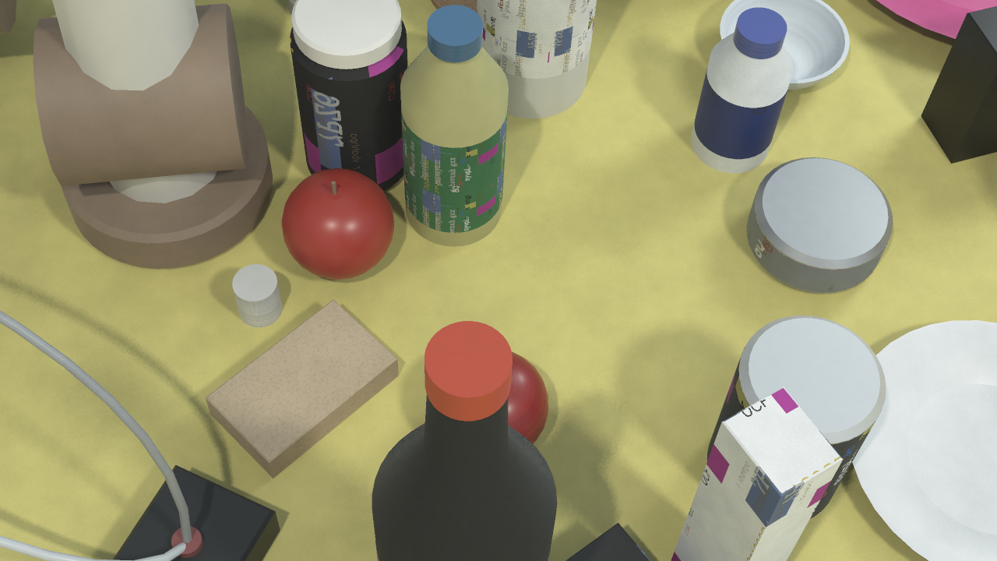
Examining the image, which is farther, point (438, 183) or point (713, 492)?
point (438, 183)

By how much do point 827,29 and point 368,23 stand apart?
13.64 inches

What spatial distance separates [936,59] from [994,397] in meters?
0.270

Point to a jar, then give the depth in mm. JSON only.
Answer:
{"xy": [350, 85], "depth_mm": 776}

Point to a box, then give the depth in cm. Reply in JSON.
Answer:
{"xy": [302, 387], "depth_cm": 77.1}

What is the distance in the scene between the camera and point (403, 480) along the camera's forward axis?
53.0 centimetres

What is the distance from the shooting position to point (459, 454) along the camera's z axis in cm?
49.1

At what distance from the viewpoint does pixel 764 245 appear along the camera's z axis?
0.833 metres

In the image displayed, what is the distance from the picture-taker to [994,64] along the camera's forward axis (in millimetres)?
827

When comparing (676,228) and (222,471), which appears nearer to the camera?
(222,471)

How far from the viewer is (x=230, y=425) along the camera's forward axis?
759 mm

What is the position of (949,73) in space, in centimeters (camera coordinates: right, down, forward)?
(29.0, -13.3, 87.7)

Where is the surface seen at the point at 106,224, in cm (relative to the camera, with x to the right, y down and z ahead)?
(-23.3, -3.4, 81.1)

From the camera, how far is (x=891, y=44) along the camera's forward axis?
3.146 ft

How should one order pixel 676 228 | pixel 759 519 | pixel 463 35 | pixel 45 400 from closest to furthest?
pixel 759 519
pixel 463 35
pixel 45 400
pixel 676 228

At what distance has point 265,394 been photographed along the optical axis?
76.7cm

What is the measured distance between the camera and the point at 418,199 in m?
0.826

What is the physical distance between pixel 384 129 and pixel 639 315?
0.191 meters

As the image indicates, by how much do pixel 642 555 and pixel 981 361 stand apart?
10.00 inches
